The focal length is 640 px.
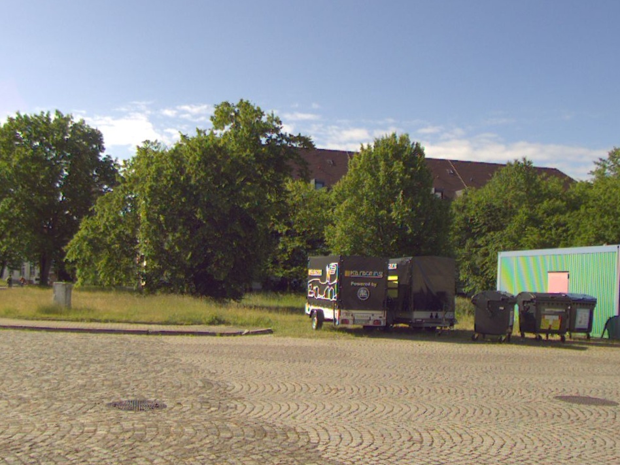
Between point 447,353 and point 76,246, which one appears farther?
point 76,246

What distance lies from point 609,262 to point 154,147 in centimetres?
2651

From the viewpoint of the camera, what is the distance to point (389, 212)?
150ft

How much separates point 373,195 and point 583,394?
40.1 metres

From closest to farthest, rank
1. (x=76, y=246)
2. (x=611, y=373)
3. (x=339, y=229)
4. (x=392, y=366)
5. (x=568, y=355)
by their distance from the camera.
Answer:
(x=392, y=366) → (x=611, y=373) → (x=568, y=355) → (x=76, y=246) → (x=339, y=229)

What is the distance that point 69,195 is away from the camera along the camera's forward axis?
66.0 meters

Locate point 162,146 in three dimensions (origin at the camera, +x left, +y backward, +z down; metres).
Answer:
(9.56, -41.18, -5.38)

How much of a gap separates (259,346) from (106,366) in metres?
4.76

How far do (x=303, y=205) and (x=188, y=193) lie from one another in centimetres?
2813

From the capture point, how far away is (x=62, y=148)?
6921 cm

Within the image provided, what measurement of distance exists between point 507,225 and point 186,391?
63.1 metres

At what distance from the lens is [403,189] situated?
48929mm

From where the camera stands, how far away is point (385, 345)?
15.6 meters

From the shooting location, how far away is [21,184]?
186 feet

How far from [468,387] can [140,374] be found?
4.96 metres

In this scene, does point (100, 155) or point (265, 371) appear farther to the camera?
point (100, 155)

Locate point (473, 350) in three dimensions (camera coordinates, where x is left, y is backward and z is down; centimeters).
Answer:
(-381, -1567, 269)

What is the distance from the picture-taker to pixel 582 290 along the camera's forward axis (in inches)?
873

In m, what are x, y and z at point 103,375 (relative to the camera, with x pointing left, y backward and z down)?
(3.01, -9.01, 2.00)

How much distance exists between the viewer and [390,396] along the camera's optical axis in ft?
28.5

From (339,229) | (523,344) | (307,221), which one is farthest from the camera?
(307,221)

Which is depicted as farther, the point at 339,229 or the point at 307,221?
the point at 307,221

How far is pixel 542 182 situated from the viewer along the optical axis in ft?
242
